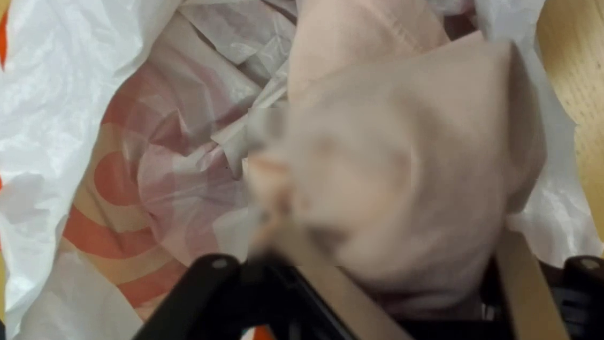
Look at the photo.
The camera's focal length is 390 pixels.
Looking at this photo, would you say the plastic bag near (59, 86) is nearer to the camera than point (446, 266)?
No
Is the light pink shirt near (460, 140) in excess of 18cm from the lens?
No
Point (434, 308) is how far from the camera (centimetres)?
Somewhere near 11.0cm.
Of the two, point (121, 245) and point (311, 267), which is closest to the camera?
Going with point (311, 267).
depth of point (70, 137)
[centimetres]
17.7cm or so.
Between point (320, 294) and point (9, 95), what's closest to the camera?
The nearer one is point (320, 294).
